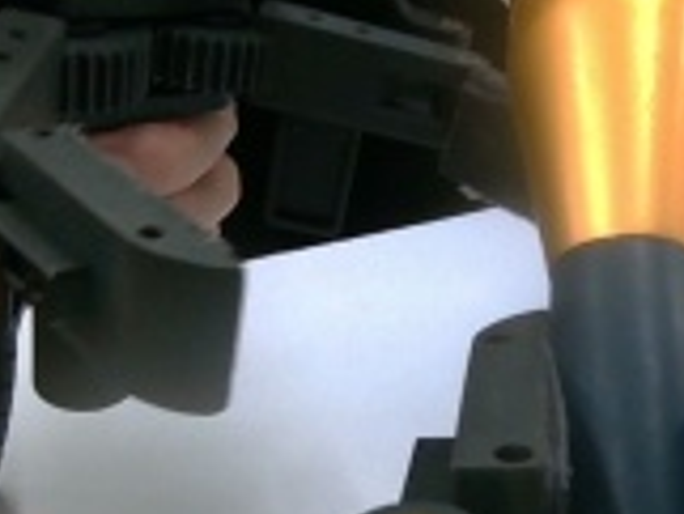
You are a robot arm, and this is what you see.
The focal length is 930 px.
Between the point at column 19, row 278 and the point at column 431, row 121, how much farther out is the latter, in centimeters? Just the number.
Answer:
6.9
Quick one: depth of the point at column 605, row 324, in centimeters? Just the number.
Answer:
8.2
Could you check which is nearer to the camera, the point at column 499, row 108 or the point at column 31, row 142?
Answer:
point at column 31, row 142
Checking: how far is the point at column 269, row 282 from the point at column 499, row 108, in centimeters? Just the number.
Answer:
32.1
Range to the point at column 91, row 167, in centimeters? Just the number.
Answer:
12.8
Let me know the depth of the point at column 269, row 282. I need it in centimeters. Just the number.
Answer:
50.0
